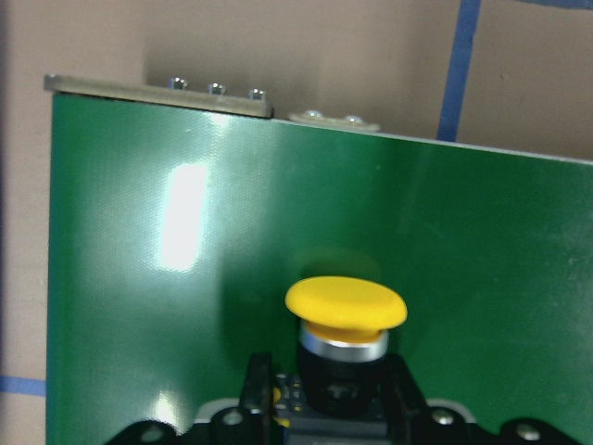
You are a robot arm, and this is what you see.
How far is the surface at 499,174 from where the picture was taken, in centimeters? About 15.5 centimeters
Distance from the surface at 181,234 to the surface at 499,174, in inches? About 4.6 inches
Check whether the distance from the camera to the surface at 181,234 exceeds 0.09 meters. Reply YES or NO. YES
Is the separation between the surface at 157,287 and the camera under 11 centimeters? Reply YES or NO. NO
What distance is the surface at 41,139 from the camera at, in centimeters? About 22.0 centimeters
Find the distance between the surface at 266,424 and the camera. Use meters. About 0.116 meters
